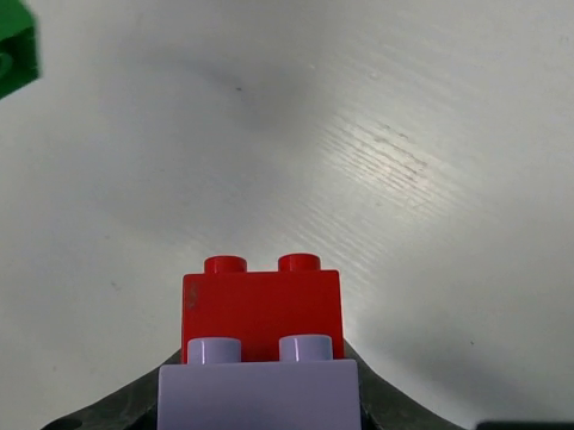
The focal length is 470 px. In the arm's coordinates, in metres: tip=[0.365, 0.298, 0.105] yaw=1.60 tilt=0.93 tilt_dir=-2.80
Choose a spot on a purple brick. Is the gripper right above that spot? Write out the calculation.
Purple brick: pixel (275, 423)
Going straight down, the gripper lands at: (346, 321)
Error right in the image ≈ 0.029 m, ignoring height (the point only appears left of the landing spot because of the viewpoint)
Error up in the image ≈ -0.006 m
Image right, in the arm's axes = (cos(yaw), sin(yaw)) = (cos(1.60), sin(1.60)) = (-0.029, 1.000)
Image up, in the arm's axes = (-sin(yaw), cos(yaw)) = (-1.000, -0.029)
Move = error right × image right + error up × image up = 0.029 × (-0.029, 1.000) + (-0.006) × (-1.000, -0.029) = (0.005, 0.029) m
Goal = tip + move = (0.365, 0.298) + (0.005, 0.029) = (0.370, 0.327) m
Length of the move = √(0.005² + 0.029²) = 0.029 m
Lined up (within 0.02 m)? 0.029 ≥ 0.02, so no
